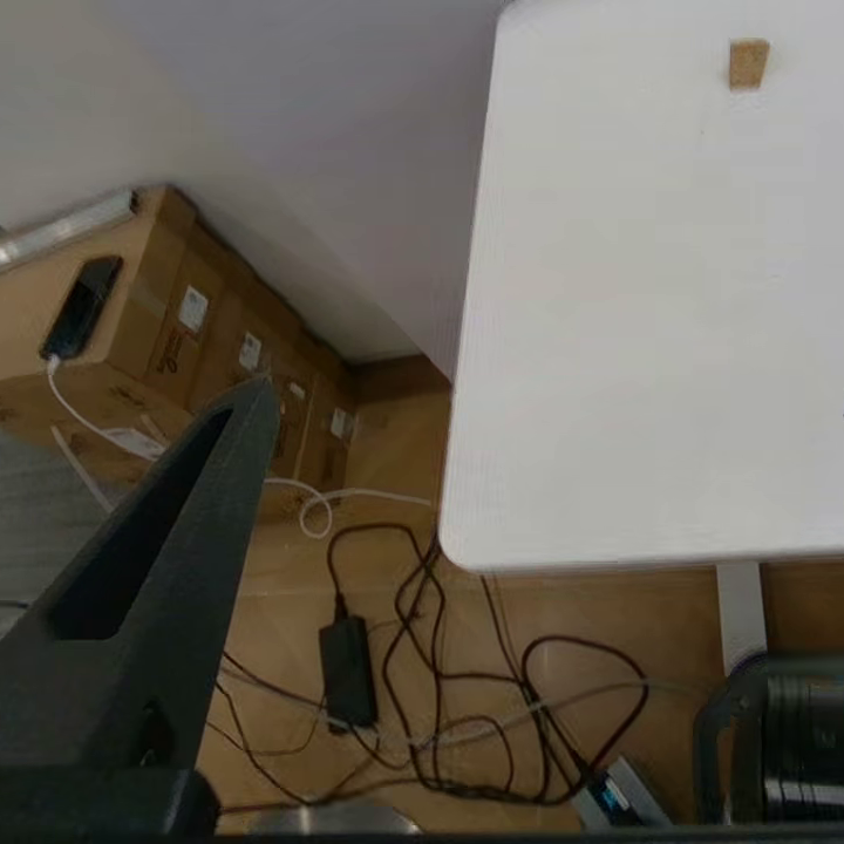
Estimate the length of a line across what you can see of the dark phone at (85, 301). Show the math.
Actual size ≈ 16.4 cm
Opposite edges: (57, 359), (107, 258)
Apparent size = √((107 − 57)² + (359 − 258)²) = 113 px
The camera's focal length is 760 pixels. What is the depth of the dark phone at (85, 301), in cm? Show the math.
Distance from the camera = focal length × actual size / apparent size = 760 × 16.4 / 113 = 110.3 cm
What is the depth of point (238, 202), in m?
1.161
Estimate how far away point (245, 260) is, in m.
1.294
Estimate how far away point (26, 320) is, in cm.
110.1
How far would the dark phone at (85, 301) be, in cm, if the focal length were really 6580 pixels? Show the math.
Distance from the camera = focal length × actual size / apparent size = 6580 × 16.4 / 113 = 955.0 cm
